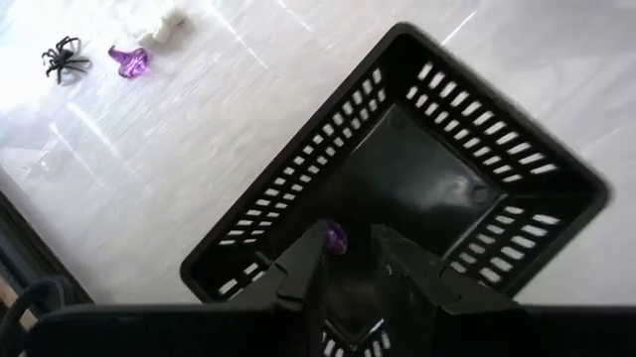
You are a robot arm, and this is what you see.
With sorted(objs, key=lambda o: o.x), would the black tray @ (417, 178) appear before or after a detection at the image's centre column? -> After.
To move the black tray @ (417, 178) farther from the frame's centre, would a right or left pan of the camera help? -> Left.
